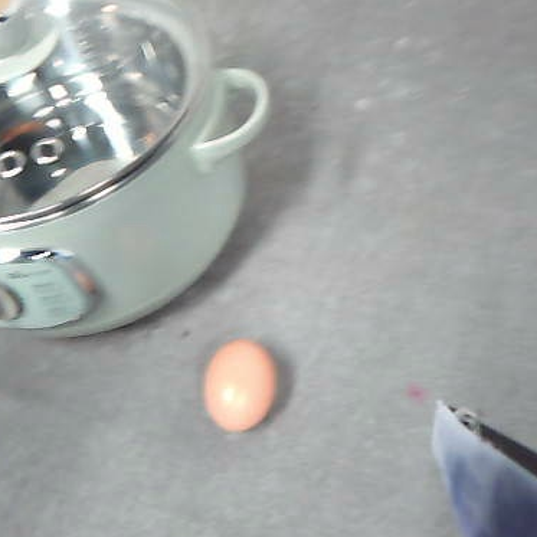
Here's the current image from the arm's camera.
### If this photo were rotated a quarter turn clockwise, would the lid end up above or below the egg @ (239, 382)?
above

### Using the usual image convention with the origin at the top-left corner, which has a greater row index: the egg @ (239, 382) or the lid?
the egg

### If your gaze crosses the photo side to side and lands on the egg @ (239, 382) earlier than the lid, which edge is it heading toward, left or right?
left

